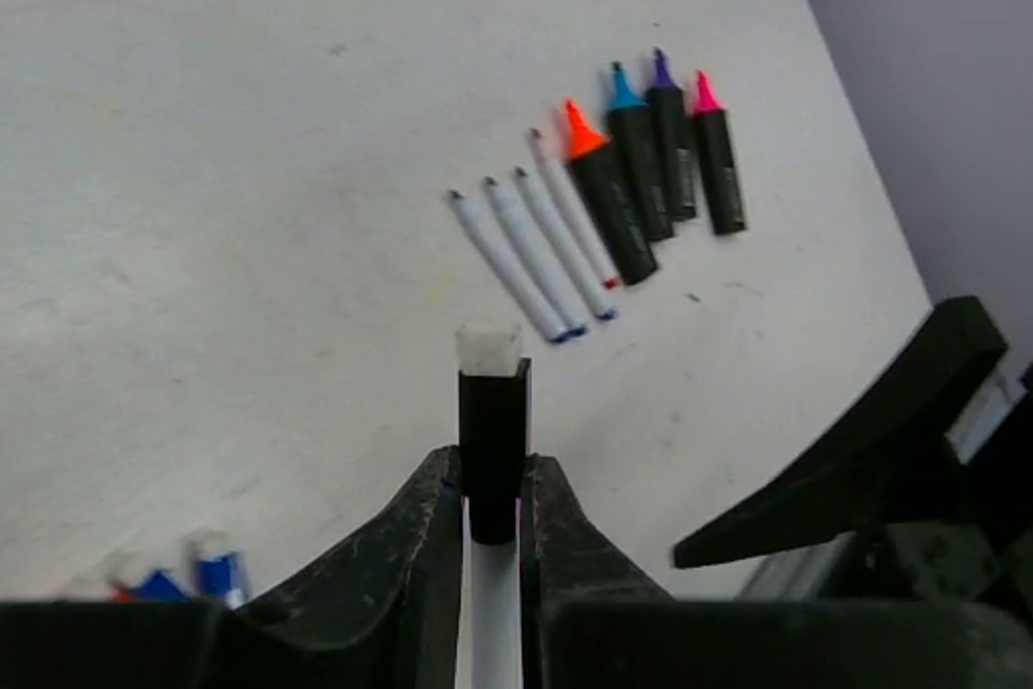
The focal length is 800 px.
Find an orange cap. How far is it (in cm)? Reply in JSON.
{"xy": [583, 142], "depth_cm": 39.8}
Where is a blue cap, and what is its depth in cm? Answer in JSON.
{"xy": [623, 97], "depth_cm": 42.4}
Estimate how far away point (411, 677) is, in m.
0.082
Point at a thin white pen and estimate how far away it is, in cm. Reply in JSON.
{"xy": [528, 243], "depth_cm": 37.7}
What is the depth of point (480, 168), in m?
0.371
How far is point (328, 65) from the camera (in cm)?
32.8
